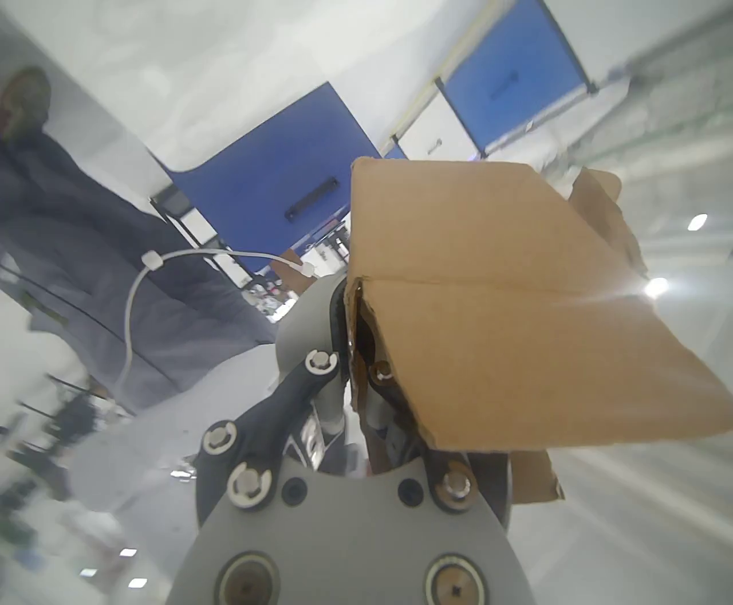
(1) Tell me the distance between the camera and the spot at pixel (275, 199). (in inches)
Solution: 22.5
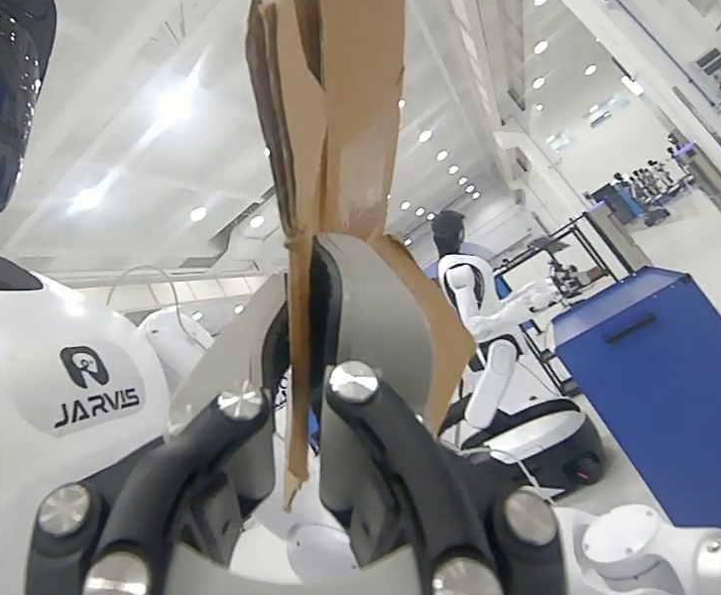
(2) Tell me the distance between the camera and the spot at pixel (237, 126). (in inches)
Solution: 231.5
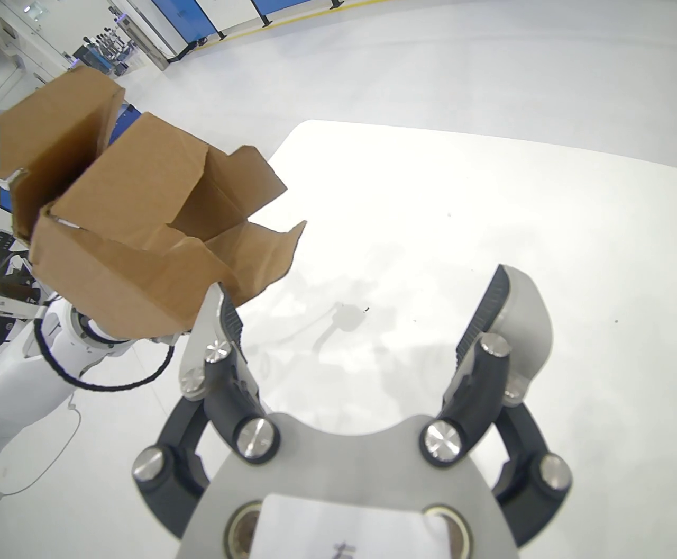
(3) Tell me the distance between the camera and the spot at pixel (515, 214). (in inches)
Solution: 15.2
